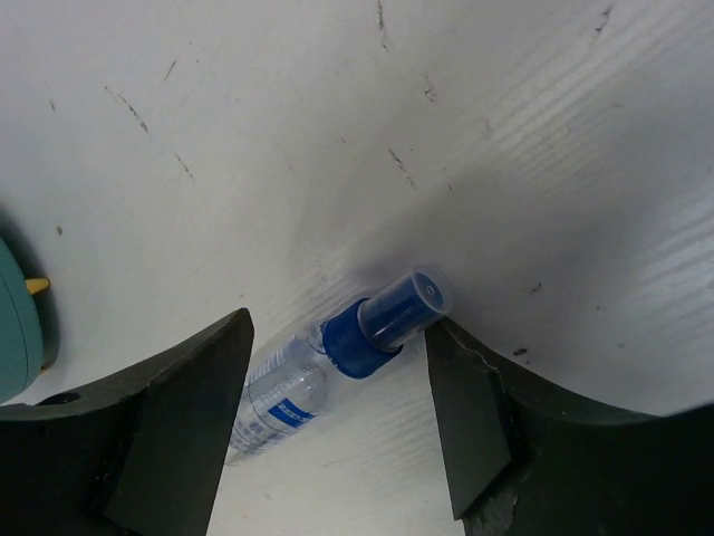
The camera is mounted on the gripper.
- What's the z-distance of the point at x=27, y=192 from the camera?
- 0.269 meters
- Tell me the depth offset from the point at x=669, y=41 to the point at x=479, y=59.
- 0.021 meters
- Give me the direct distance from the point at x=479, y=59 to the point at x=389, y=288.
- 0.070 meters
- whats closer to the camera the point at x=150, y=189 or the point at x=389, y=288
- the point at x=389, y=288
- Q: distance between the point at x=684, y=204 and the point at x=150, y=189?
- 0.207 meters
